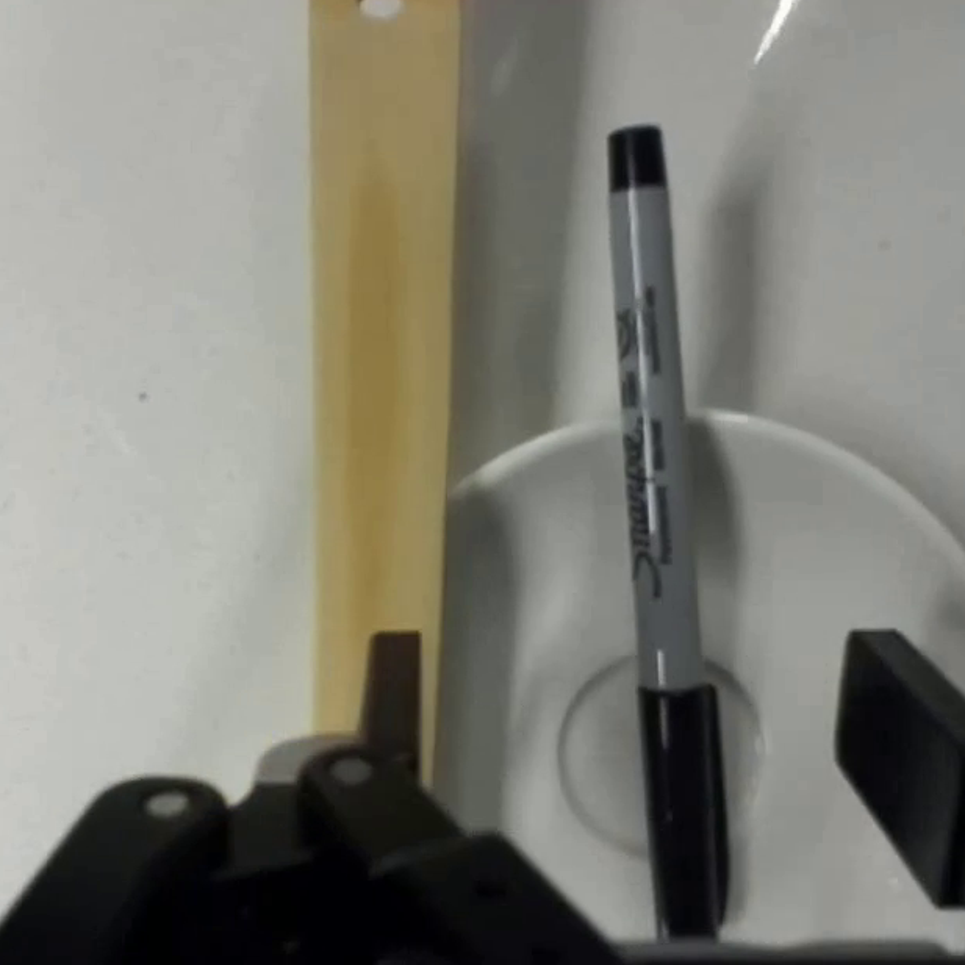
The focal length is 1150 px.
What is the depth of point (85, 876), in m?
0.102
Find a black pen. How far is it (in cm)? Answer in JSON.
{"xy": [656, 495], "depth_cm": 18.3}
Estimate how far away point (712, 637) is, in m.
0.204
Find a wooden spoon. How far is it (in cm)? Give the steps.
Position in the image: (380, 369)
Edge pixels: (315, 380), (449, 380)
Size in the image = 449 − 315 = 134 px
True size ≈ 2.1 cm
Depth = focal length × true size ÷ size in the image = 1150 × 2.1 ÷ 134 = 18.0 cm
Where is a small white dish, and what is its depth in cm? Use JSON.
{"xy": [876, 526], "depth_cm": 19.4}
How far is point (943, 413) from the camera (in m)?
0.205
